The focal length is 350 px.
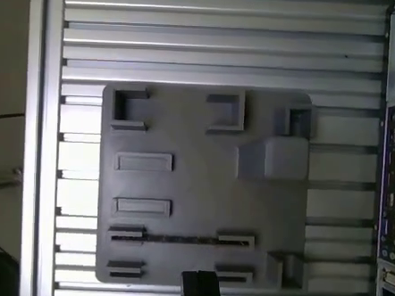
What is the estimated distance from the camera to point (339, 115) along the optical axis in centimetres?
38.9

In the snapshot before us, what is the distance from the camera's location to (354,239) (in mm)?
383

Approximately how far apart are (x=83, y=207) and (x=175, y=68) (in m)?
0.17

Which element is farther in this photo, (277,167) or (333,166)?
(333,166)

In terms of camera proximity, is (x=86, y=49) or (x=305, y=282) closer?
(x=305, y=282)

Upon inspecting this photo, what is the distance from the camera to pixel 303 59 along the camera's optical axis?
15.32 inches

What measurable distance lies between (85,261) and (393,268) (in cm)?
30.7

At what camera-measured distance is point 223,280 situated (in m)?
0.34

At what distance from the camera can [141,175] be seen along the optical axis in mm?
358

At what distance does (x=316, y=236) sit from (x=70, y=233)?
0.26 m

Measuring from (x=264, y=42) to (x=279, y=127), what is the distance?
0.10m

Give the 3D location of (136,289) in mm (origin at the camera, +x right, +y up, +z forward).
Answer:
(-65, -150, 360)

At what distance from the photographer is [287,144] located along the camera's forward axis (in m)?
0.23

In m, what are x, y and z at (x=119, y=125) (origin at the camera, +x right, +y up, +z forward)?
(-0.074, 0.020, 0.331)

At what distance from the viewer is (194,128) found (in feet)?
1.21

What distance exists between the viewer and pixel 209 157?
367 millimetres

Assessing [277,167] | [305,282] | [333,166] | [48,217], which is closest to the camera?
[277,167]
